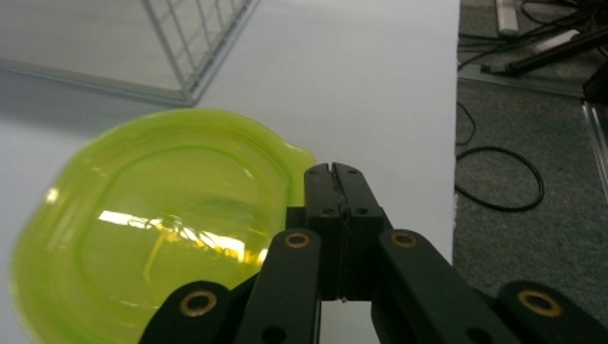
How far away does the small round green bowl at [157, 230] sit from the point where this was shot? 166 mm
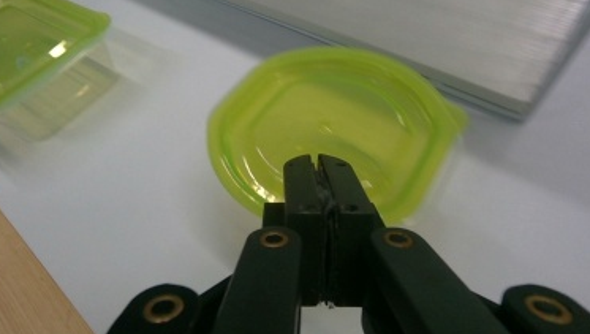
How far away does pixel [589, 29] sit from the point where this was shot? 254 mm
